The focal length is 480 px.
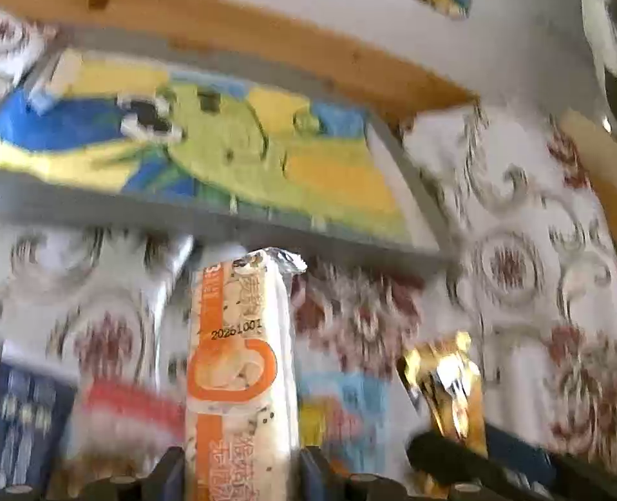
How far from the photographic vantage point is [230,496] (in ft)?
0.377

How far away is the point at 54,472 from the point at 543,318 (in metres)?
0.372

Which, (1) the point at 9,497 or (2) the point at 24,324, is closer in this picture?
(1) the point at 9,497

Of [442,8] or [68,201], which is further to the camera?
[442,8]

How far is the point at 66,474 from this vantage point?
184 millimetres

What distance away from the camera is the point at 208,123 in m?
0.430

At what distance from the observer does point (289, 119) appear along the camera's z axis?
1.612 ft

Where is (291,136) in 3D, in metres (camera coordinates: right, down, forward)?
(-0.015, -0.115, 0.473)

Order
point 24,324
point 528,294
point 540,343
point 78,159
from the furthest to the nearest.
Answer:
point 528,294 > point 540,343 > point 78,159 > point 24,324

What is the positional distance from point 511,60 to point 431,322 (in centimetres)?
50.5

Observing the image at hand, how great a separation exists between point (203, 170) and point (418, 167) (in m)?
0.217

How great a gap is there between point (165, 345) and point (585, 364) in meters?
0.320

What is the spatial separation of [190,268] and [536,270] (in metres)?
0.293

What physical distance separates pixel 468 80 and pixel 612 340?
0.450 m

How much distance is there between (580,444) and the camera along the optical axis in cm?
30.6

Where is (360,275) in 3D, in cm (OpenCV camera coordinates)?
(3.9, 1.8, 35.3)

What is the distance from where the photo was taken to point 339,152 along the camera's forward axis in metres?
0.489

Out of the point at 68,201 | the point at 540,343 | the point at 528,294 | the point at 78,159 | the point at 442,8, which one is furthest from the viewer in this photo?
the point at 442,8

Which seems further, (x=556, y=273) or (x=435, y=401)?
(x=556, y=273)

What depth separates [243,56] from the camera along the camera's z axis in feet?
1.588

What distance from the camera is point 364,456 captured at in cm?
28.3

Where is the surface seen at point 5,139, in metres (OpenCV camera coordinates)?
(-0.198, -0.085, 0.270)

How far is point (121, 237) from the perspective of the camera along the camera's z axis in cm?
30.3
